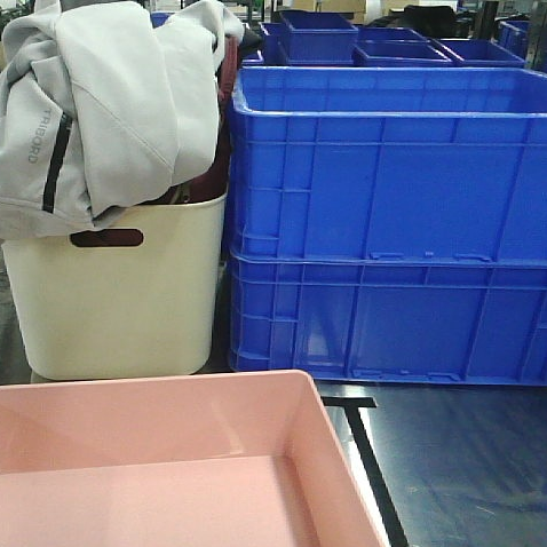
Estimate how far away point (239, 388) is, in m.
0.542
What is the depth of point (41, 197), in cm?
47.8
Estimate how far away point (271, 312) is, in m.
0.651
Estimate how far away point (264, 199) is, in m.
0.593
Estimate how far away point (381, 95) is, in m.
0.833
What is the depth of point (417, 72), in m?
0.818
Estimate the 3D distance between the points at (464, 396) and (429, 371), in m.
0.049
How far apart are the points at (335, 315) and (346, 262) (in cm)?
7.1
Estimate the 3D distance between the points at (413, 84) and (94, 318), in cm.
57.7
